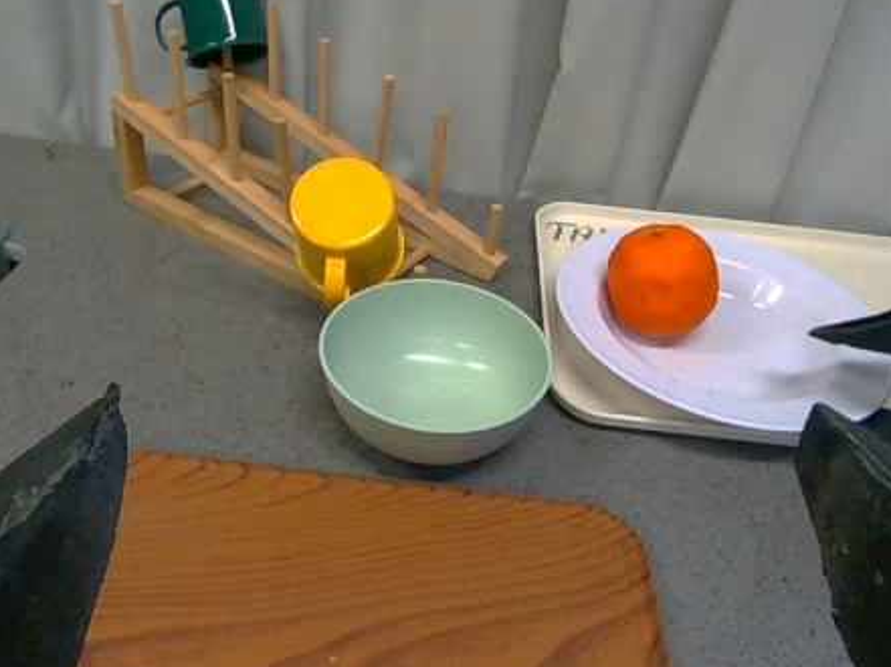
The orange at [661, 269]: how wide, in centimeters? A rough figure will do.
7 centimeters
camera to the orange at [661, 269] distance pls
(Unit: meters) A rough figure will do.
0.54 meters
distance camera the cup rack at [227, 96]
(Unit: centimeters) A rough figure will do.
62 centimeters
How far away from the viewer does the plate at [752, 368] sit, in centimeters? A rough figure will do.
56 centimeters
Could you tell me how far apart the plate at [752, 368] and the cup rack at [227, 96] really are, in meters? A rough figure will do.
0.44 meters
